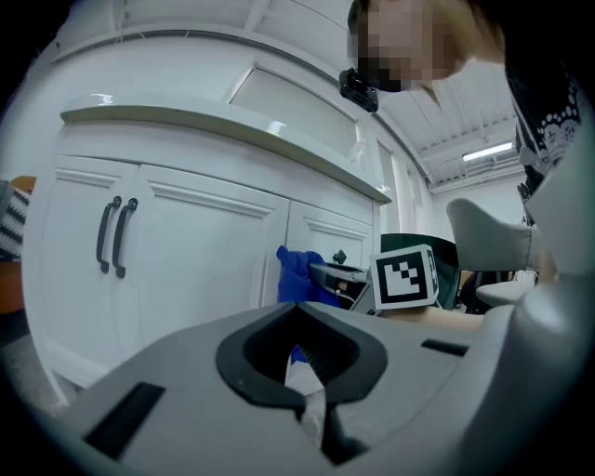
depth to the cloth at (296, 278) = 21.9 centimetres
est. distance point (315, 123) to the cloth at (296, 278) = 165.4 centimetres
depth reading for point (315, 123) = 125.7 centimetres
